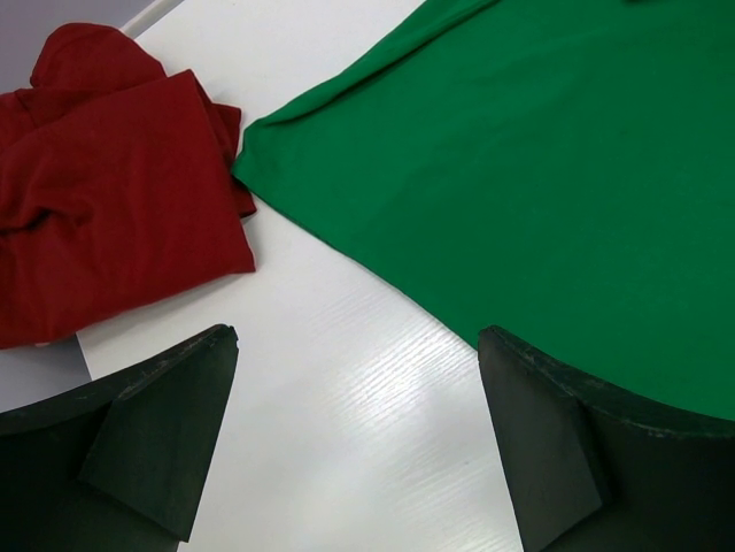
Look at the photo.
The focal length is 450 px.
From the end effector fingertips to the cloth @ 121,200 it is 0.309 meters.
